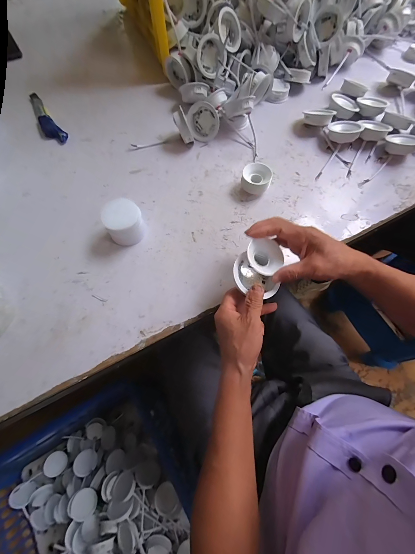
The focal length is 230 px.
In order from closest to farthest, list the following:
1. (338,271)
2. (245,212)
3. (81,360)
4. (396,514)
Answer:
(396,514), (338,271), (81,360), (245,212)

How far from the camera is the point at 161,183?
19.34 inches

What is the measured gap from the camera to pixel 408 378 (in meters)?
1.049

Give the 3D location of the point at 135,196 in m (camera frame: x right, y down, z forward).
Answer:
(-0.148, -0.164, 0.473)

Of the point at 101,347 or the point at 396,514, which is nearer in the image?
the point at 396,514

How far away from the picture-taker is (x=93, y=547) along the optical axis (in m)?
0.663

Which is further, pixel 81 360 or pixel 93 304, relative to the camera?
pixel 93 304

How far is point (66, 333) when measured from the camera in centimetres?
36.5

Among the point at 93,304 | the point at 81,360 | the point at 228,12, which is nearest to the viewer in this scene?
the point at 81,360

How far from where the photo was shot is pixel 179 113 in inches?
18.93

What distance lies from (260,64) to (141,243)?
1.828ft

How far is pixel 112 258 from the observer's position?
41.8cm

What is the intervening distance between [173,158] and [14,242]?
355mm

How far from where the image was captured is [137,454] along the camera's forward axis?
0.777 metres

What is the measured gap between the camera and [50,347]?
35.4 cm

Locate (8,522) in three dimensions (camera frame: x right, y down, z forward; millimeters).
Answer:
(-684, 843, 798)

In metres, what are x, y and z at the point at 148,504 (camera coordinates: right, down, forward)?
(-0.173, 0.670, 0.684)

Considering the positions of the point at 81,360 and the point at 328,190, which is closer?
the point at 81,360

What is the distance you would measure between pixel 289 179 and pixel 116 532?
1.082 metres

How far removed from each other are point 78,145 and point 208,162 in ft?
0.977

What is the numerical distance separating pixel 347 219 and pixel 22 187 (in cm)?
66.1

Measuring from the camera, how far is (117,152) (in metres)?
0.523

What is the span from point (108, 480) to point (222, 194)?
2.984 feet
